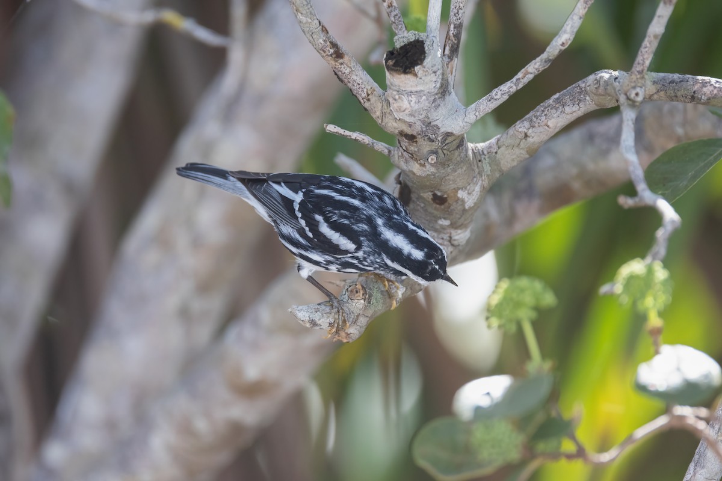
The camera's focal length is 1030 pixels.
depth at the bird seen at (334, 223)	41.0 centimeters
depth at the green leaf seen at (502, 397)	40.0 centimeters
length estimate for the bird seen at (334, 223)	11.9 centimeters
